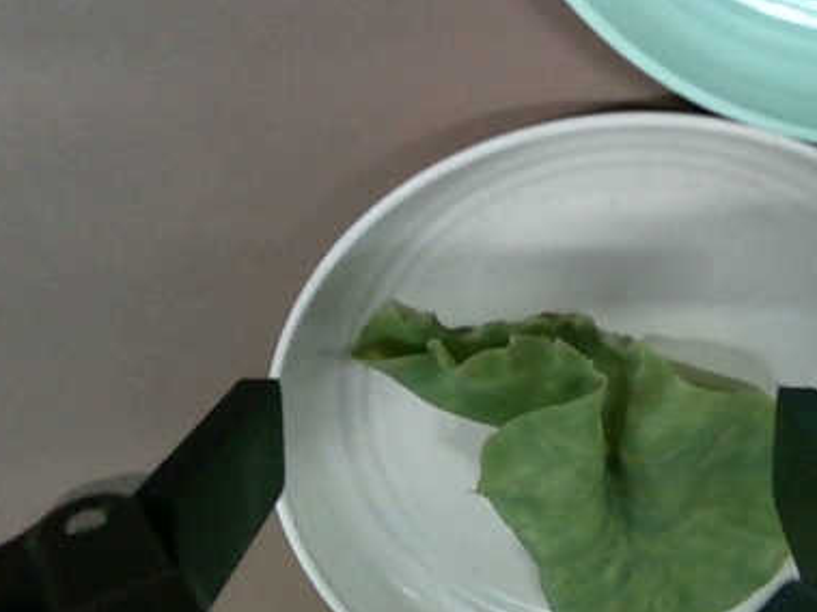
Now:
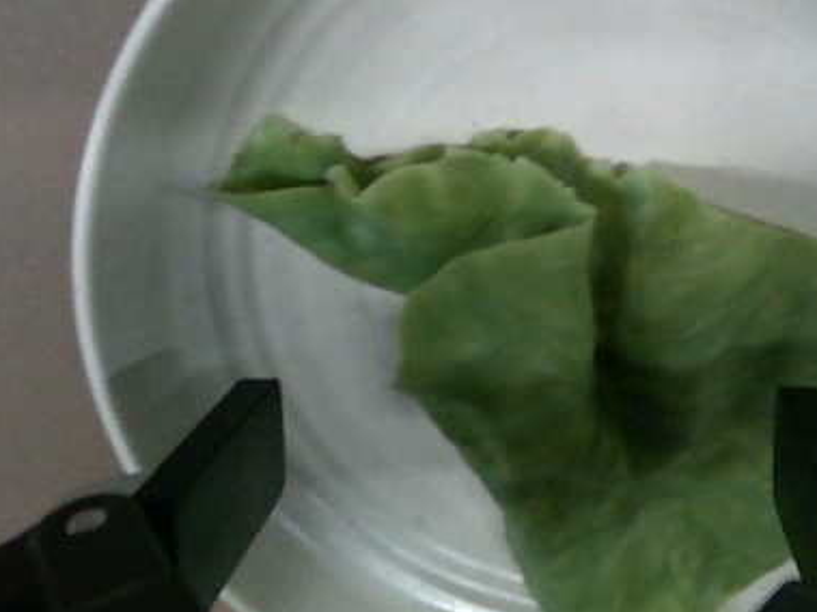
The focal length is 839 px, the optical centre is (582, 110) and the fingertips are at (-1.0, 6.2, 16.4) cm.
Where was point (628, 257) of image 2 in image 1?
[628, 403]
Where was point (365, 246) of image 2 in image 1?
[450, 391]
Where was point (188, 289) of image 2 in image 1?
[327, 413]
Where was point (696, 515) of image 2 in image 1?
[673, 572]
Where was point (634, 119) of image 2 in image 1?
[635, 308]
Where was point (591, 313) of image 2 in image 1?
[603, 439]
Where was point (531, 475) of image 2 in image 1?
[561, 549]
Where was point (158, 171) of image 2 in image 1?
[316, 342]
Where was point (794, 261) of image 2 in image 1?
[738, 408]
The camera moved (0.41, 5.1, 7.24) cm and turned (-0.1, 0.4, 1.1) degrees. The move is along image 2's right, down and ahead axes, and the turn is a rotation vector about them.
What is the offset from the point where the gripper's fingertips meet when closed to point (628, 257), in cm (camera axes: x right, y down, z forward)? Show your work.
Same point in image 1: (628, 403)
Lens distortion: small
Corrected for the turn = (628, 403) rotated by (0.1, -0.4, -1.1) degrees = (628, 400)
Parallax in y = 400 - 257 = 143 px
Pixels from centre = 400 - 110 = 290 px
Depth = (focal length · move down - pixels from centre · move ahead) / parallax = (839 · 5.1 - 290 · 7.24) / 143 = (4278.9 - 2099.6) / 143 = 2179.3 / 143 = 15.2 cm
Right of the camera = (x - centre x) · depth / focal length = (628 - 582) · 15.2 / 839 = 0.8 cm
Down from the camera = (y - centre y) · depth / focal length = (257 - 110) · 15.2 / 839 = 2.7 cm
From the fingertips = (right, down, depth) - fingertips = (0.8, 2.7, 15.2) - (-1.0, 6.2, 16.4) = (1.8, -3.5, -1.2) cm
Between the fingers? no
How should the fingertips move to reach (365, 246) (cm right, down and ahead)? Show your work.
Same point in image 1: (450, 391)
Lens distortion: small
Corrected for the turn = (450, 391) rotated by (0.1, -0.4, -1.1) degrees = (449, 392)
Parallax in y = 392 - 246 = 146 px
Pixels from centre = 392 - 110 = 282 px
Depth = (focal length · move down - pixels from centre · move ahead) / parallax = (839 · 5.1 - 282 · 7.24) / 146 = (4278.9 - 2041.68) / 146 = 2237.22 / 146 = 15.3 cm
Right of the camera = (x - centre x) · depth / focal length = (365 - 582) · 15.3 / 839 = -4.0 cm
Down from the camera = (y - centre y) · depth / focal length = (246 - 110) · 15.3 / 839 = 2.5 cm
From the fingertips = (right, down, depth) - fingertips = (-4.0, 2.5, 15.3) - (-1.0, 6.2, 16.4) = (-3.0, -3.7, -1.1) cm
Between the fingers? no
